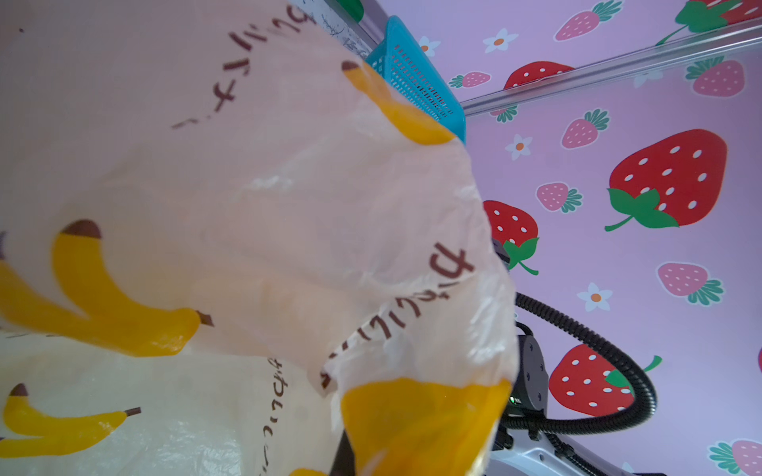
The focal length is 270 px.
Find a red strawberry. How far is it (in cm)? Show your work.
Location: (665, 182)
Opposite edges: (663, 140), (668, 226)
Span in the image = sqrt((668 - 663)^2 + (226 - 140)^2) = 86 px
Real span ≈ 17.2 cm
Depth = focal length * real span / span in the image = 270 * 17.2 / 86 = 54.0 cm
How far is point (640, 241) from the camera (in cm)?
58.3
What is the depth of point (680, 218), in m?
0.548
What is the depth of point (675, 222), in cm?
55.2
